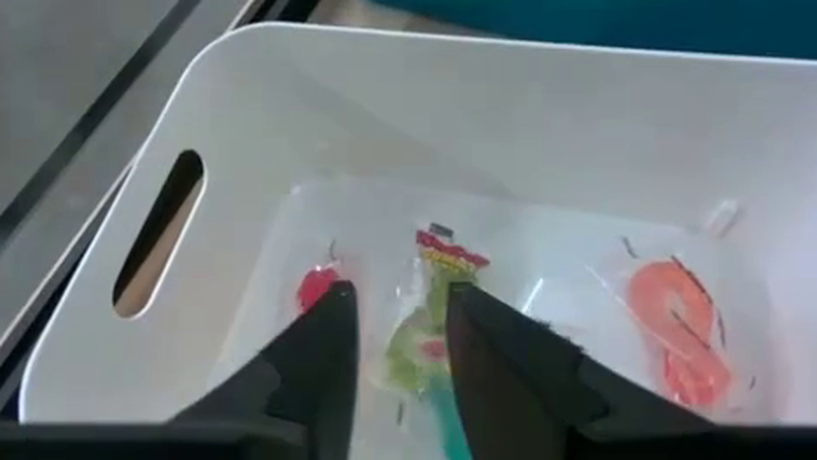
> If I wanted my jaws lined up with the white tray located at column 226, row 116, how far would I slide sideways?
That's 53 millimetres left.
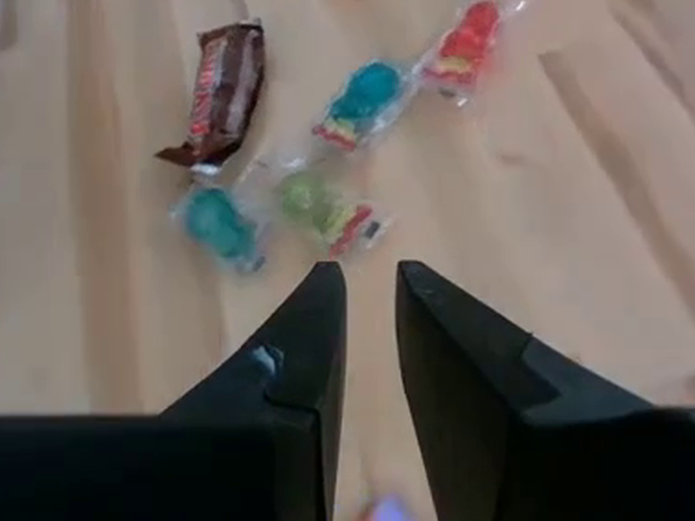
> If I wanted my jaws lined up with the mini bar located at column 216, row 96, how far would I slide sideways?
That's 69 millimetres left.
